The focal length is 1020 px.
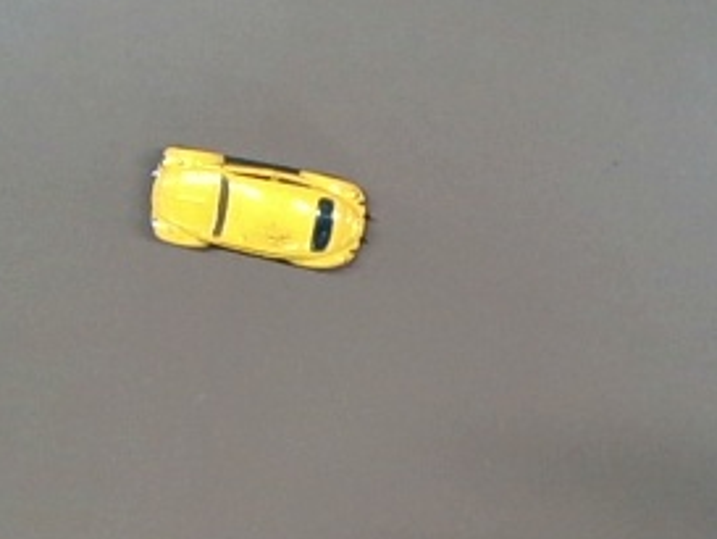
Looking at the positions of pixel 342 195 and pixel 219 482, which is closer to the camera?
pixel 342 195

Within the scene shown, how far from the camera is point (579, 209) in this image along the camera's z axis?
0.529 meters

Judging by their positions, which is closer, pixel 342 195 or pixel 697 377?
pixel 342 195

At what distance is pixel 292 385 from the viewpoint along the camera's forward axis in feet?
1.776

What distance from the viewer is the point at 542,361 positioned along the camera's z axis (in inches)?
21.22

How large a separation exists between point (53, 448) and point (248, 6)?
255 millimetres

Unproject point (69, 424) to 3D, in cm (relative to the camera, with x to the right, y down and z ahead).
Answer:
(-15.7, 8.5, 54.4)

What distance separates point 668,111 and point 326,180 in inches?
6.92

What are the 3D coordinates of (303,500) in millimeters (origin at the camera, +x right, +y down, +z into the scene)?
(-30, 127, 549)

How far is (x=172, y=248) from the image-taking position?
532 millimetres

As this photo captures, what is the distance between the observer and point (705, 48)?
20.43 inches

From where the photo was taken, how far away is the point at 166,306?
0.536m

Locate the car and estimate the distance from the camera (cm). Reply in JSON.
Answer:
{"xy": [258, 209], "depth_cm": 49.1}

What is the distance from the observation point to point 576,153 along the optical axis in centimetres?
52.6

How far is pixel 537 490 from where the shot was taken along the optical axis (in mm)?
548

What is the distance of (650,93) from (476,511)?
236 mm

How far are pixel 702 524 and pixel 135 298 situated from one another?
331 millimetres
